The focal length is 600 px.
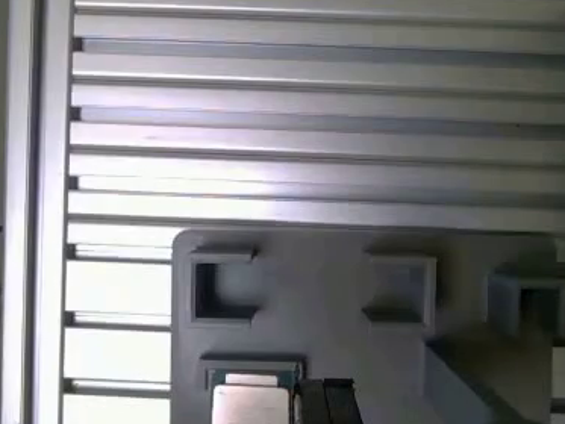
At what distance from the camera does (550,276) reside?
339 millimetres

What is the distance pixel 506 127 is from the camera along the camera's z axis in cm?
34.1

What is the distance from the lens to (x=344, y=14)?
34.1 cm

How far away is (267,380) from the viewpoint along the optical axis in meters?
0.326

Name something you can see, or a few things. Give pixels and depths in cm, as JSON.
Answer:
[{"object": "cpu", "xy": [249, 414], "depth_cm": 32.5}]

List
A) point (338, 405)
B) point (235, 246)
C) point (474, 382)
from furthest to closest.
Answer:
point (235, 246) → point (474, 382) → point (338, 405)

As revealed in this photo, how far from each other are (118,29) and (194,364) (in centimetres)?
19.6

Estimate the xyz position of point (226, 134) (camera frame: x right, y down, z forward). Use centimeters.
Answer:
(-3.2, -4.4, 34.3)

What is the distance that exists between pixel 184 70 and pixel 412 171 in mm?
143

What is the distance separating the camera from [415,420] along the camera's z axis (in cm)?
33.9

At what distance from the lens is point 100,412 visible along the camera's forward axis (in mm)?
348

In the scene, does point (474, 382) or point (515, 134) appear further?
point (515, 134)

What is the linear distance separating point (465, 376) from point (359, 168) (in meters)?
0.128

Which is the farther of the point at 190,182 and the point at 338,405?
the point at 190,182

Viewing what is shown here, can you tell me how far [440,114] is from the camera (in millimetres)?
342

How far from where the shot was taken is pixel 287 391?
32.5 cm

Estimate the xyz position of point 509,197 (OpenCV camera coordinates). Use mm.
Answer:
(130, -8, 342)

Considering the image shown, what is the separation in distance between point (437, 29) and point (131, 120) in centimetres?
18.2
